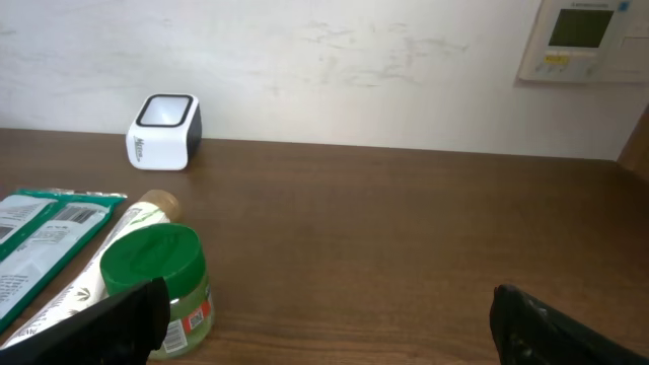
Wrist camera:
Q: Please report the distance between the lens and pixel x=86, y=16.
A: Approximately 53.4 cm
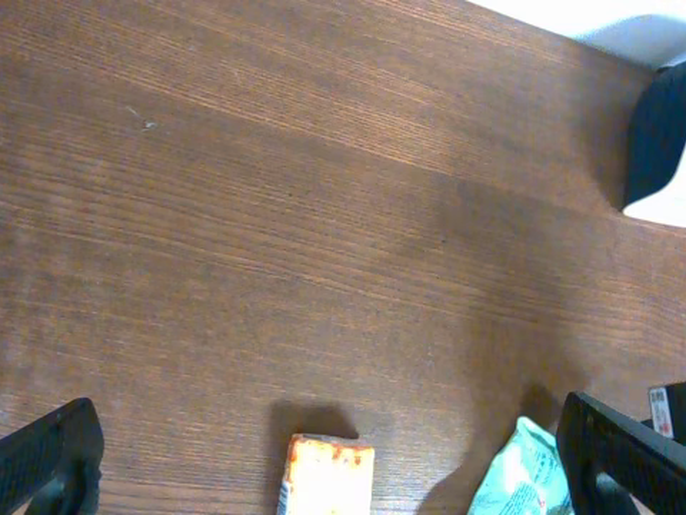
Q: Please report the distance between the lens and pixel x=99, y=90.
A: Approximately 30.1 cm
